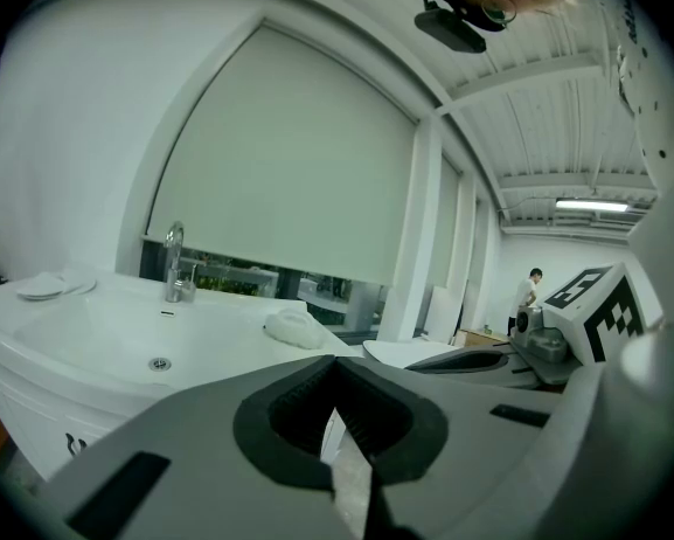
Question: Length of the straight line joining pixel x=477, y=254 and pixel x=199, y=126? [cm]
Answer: roughly 333.6 centimetres

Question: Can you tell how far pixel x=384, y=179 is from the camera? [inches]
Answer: It's about 45.7 inches away.

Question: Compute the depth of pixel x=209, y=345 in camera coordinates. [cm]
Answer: The depth is 34.5 centimetres.

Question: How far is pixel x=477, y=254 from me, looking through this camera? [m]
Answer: Close to 2.316 metres.

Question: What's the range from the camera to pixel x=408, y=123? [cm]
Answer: Around 124.8 centimetres.

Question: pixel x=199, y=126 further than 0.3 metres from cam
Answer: Yes.

